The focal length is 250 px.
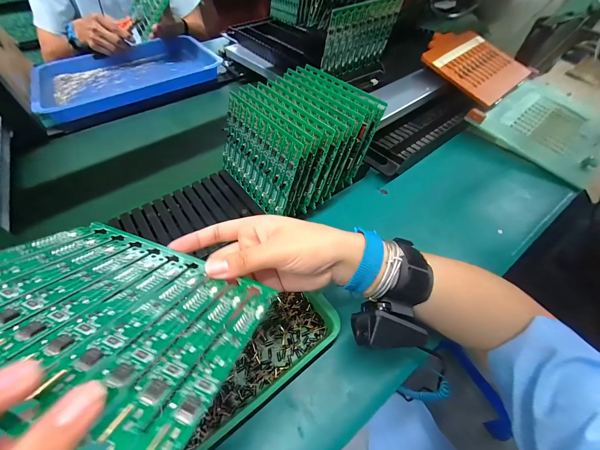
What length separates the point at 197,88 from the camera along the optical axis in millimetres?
676

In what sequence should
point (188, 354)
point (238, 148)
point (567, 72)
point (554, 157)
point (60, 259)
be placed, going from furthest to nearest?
point (567, 72)
point (554, 157)
point (238, 148)
point (60, 259)
point (188, 354)

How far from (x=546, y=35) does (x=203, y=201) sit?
0.78m

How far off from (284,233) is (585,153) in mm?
529

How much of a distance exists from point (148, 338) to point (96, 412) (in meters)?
0.04

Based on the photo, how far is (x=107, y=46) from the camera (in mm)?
705

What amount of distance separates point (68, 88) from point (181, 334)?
0.88 meters

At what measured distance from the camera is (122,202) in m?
0.43

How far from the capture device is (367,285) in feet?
0.73

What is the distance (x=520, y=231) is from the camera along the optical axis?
1.232ft

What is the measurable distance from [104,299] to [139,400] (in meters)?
0.07

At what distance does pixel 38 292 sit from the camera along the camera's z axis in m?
0.14

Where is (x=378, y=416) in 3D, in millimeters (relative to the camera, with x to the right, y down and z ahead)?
(121, 294, 391)

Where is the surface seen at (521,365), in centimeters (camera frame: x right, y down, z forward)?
(18.5, 11.7, 21.3)

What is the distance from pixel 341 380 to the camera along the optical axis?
0.869 feet

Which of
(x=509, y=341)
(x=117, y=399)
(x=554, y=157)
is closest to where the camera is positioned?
(x=117, y=399)

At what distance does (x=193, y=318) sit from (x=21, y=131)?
67.1 centimetres

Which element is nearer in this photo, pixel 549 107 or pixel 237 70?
pixel 549 107

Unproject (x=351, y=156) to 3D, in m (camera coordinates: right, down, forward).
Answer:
(0.073, -0.097, 0.360)

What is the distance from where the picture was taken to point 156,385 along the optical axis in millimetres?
109

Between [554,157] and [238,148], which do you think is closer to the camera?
[238,148]

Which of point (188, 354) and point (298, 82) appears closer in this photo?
point (188, 354)

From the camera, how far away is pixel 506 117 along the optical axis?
478mm
